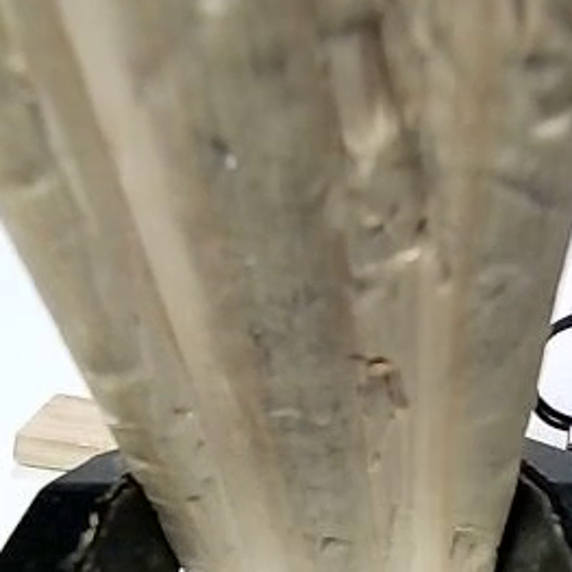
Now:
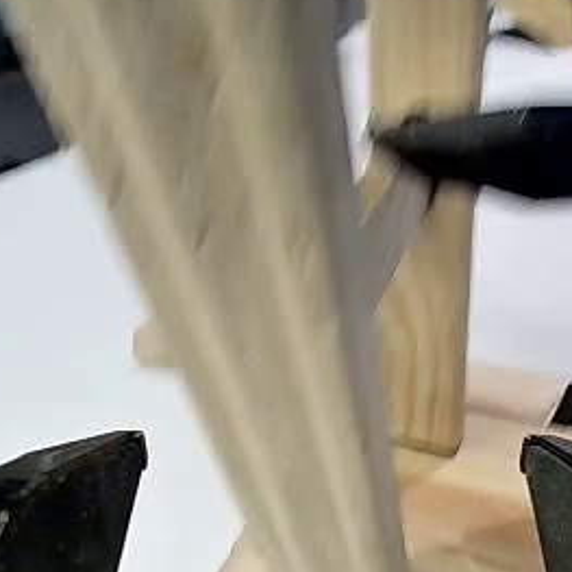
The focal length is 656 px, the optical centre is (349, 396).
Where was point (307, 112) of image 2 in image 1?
moved
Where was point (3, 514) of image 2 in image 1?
on the gripper
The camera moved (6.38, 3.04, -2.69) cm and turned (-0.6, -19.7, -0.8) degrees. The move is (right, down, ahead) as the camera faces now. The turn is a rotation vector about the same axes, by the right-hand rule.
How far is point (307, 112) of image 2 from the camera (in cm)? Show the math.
Same point in image 1: it moved, so can't triangulate
Estimated depth ≈ 9.3 cm
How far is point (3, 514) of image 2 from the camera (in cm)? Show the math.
Same point in image 1: it moves with the camera, so can't triangulate
Estimated depth ≈ 6.7 cm
